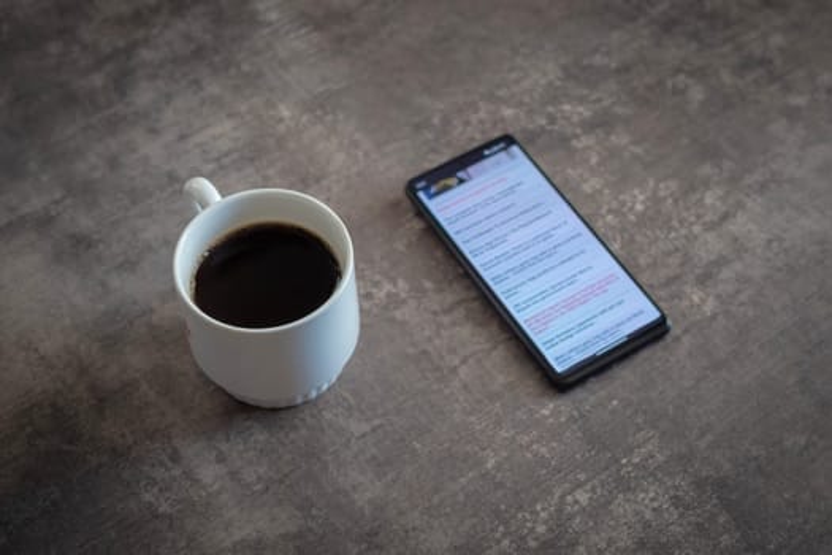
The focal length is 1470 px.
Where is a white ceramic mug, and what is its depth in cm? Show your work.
Position in the image: (279, 346)
Opposite edges: (235, 194), (298, 403)
Span in the image = √((298 − 235)² + (403 − 194)²) = 218 px
Real span ≈ 9.6 cm
Depth = focal length × real span ÷ span in the image = 1470 × 9.6 ÷ 218 = 64.7 cm
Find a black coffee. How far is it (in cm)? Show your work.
Position in the image: (265, 276)
Opposite edges: (194, 289), (336, 262)
Span in the image = √((336 − 194)² + (289 − 262)²) = 145 px
Real span ≈ 6.4 cm
Depth = focal length × real span ÷ span in the image = 1470 × 6.4 ÷ 145 = 64.9 cm
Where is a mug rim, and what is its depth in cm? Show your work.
Position in the image: (241, 199)
Opposite edges: (173, 271), (352, 249)
Span in the image = √((352 − 173)² + (271 − 249)²) = 180 px
Real span ≈ 7.8 cm
Depth = focal length × real span ÷ span in the image = 1470 × 7.8 ÷ 180 = 63.7 cm
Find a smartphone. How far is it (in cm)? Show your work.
Position in the image: (536, 259)
Opposite edges: (447, 164), (625, 354)
Span in the image = √((625 − 447)² + (354 − 164)²) = 260 px
Real span ≈ 12.9 cm
Depth = focal length × real span ÷ span in the image = 1470 × 12.9 ÷ 260 = 72.9 cm
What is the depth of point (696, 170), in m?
0.768
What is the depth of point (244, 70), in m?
0.798
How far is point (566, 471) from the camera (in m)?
0.673
